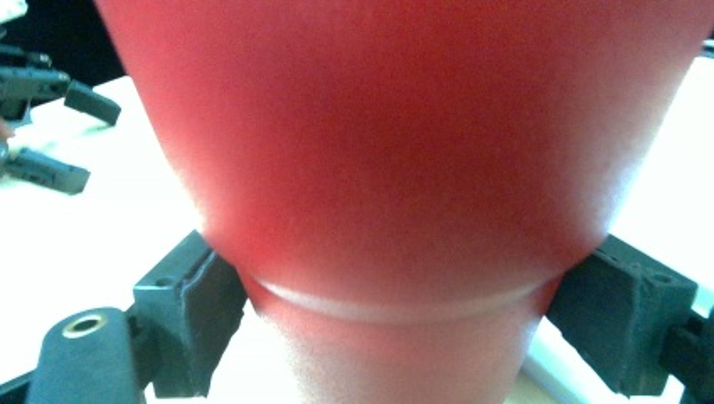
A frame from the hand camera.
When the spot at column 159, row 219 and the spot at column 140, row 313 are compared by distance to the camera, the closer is the spot at column 140, row 313.
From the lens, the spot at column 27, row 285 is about 8 inches away.
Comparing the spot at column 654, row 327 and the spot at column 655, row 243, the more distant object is the spot at column 655, row 243.
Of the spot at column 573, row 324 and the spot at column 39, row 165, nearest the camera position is the spot at column 573, row 324.
